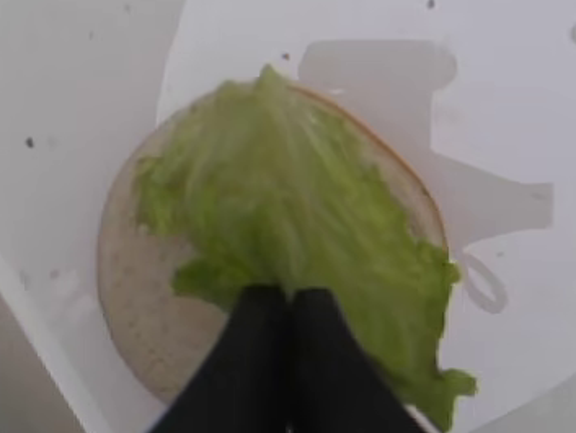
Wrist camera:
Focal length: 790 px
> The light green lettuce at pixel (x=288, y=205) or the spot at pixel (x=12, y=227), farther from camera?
I think the spot at pixel (x=12, y=227).
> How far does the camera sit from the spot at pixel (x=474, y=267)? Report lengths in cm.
About 21.4 centimetres from the camera.
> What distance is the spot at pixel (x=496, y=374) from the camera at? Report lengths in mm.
219 millimetres, roughly.
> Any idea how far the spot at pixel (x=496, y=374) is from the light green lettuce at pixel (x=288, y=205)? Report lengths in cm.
11.1 centimetres or so.
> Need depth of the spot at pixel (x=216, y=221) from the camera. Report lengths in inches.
5.6 inches.
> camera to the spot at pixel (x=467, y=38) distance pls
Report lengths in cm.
Looks like 20.3 centimetres.
